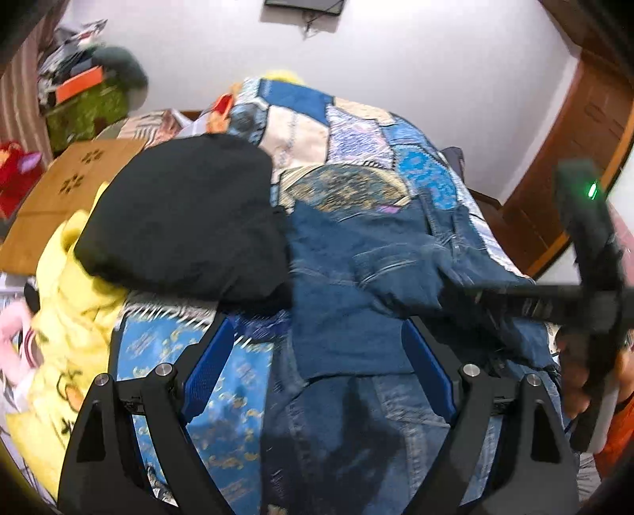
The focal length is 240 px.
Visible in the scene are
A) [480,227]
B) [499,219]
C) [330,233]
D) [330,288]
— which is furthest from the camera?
[499,219]

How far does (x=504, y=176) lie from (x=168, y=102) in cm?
263.9

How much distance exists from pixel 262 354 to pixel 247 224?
0.454 ft

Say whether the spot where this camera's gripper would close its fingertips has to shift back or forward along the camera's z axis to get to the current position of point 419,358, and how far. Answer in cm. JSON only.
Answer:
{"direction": "back", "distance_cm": 4.2}

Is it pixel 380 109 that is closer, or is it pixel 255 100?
pixel 255 100

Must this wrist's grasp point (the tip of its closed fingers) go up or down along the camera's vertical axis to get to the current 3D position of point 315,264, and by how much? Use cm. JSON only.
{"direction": "up", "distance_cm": 2.6}

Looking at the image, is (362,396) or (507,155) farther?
(507,155)

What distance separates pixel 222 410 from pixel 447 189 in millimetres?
660

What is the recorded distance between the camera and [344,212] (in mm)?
332

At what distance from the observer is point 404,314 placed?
0.726 feet

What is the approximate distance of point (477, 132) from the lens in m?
1.31

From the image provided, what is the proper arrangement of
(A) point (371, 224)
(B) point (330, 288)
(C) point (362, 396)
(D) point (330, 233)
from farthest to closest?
(A) point (371, 224) > (D) point (330, 233) > (B) point (330, 288) > (C) point (362, 396)

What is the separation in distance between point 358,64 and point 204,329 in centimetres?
142.8

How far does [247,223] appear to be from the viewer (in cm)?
25.4

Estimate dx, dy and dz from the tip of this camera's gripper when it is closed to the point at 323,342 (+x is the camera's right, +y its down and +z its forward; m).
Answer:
(0.005, 0.037, 0.064)

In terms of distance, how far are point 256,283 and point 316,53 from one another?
1331 mm

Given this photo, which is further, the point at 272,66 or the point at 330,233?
the point at 272,66

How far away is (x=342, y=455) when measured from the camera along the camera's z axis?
13.6 centimetres

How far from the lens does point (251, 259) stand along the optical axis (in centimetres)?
23.1

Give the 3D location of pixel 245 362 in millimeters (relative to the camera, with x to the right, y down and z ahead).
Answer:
(-74, 109, 225)

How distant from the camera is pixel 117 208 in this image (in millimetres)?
180

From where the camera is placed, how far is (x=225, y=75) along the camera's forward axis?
1002mm

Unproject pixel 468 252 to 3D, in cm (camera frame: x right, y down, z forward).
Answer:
(25.2, -0.6, 35.1)

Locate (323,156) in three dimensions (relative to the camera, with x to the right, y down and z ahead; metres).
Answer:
(0.015, -0.230, 0.531)

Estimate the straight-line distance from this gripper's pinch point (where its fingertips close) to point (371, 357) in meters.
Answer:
0.09

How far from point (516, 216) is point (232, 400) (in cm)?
237.0

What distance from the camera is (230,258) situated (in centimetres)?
22.2
